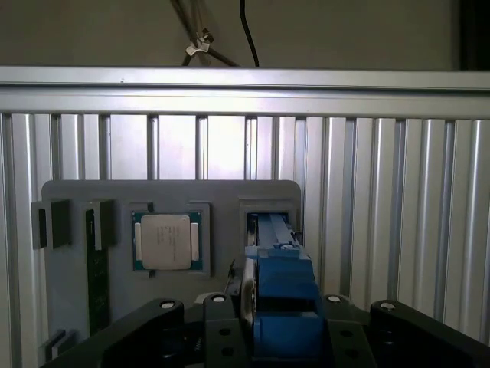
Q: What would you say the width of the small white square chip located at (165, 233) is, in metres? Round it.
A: about 0.04 m
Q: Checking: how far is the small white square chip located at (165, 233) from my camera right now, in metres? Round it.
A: about 0.22 m
